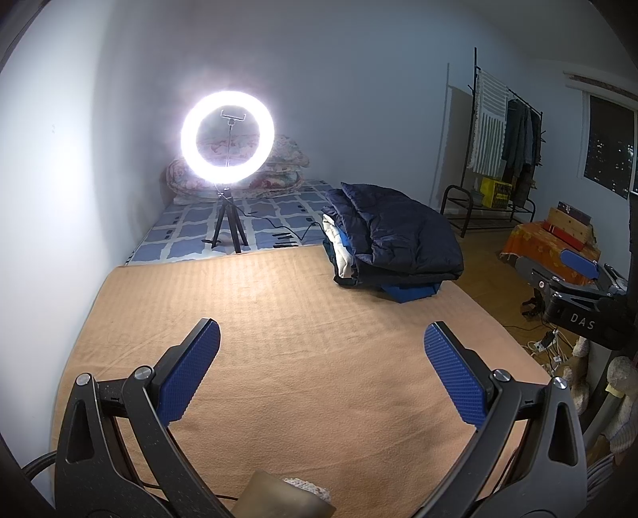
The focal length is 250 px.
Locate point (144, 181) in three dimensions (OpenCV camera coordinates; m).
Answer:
(-0.662, -0.277, 0.738)

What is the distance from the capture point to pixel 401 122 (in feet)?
5.844

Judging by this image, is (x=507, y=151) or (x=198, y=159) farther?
(x=507, y=151)

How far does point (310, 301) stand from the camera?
524mm

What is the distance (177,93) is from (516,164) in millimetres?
2774

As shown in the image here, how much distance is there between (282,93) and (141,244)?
1.320m

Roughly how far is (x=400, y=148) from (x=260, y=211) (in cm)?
147.7

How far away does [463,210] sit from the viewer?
2.279 m

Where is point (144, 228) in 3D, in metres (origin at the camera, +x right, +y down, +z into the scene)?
(-0.647, -0.096, 0.747)

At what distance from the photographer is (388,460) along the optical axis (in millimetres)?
228

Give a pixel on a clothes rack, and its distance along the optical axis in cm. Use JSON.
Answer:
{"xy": [503, 152], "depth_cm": 177.3}

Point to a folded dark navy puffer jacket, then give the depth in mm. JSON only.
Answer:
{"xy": [403, 235], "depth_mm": 364}

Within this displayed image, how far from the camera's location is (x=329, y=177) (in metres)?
1.812

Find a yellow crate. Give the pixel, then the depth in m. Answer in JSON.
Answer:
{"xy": [497, 191], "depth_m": 1.884}

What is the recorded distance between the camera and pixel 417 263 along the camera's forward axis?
0.346 m

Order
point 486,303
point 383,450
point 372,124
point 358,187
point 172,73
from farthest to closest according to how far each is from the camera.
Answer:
point 372,124, point 486,303, point 172,73, point 358,187, point 383,450

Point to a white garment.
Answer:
(339, 251)

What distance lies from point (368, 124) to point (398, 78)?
0.541m

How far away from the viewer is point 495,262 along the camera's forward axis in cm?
166.2

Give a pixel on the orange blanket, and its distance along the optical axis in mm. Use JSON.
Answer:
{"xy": [279, 319], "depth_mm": 467}

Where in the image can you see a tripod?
(227, 136)

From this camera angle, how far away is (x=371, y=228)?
0.371 meters
